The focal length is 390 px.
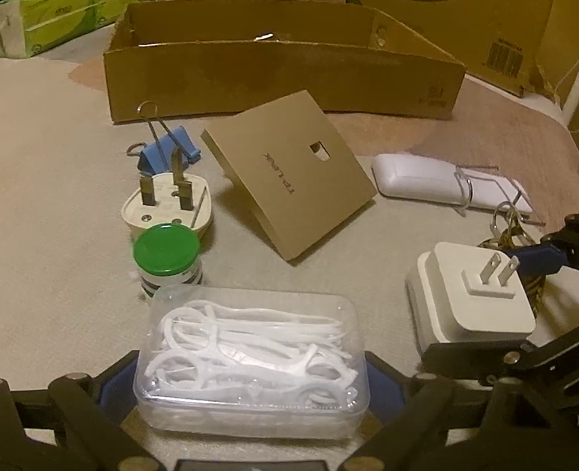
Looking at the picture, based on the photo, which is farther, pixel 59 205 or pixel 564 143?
pixel 564 143

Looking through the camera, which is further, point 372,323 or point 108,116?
point 108,116

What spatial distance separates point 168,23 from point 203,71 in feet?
0.691

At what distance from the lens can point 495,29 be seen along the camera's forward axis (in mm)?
461

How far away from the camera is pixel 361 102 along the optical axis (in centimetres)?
33.6

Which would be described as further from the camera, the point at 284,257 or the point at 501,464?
the point at 284,257

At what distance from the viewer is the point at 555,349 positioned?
0.114 m

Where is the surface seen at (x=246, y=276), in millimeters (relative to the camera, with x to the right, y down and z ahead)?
(-22, 21, 199)

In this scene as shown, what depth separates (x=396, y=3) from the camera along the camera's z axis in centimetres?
50.7

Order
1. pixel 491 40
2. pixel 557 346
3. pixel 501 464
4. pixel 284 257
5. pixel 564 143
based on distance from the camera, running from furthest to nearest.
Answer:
pixel 491 40 → pixel 564 143 → pixel 284 257 → pixel 557 346 → pixel 501 464

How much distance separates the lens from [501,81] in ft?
1.670

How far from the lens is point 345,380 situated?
128 mm

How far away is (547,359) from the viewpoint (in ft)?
0.370

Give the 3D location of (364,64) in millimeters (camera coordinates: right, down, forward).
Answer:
(67, -148, 307)

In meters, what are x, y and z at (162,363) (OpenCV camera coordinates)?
(-0.045, 0.045, 0.126)

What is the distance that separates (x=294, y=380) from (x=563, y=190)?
36.4cm

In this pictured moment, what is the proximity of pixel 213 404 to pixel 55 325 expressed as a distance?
0.321ft

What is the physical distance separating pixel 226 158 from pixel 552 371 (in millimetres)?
181

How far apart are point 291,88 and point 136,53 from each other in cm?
12.9

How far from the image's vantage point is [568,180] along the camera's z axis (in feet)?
1.139

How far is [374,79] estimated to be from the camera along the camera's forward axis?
320mm

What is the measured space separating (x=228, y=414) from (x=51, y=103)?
345 mm

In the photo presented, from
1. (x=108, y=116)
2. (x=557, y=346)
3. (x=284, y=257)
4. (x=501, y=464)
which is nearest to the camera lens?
(x=501, y=464)
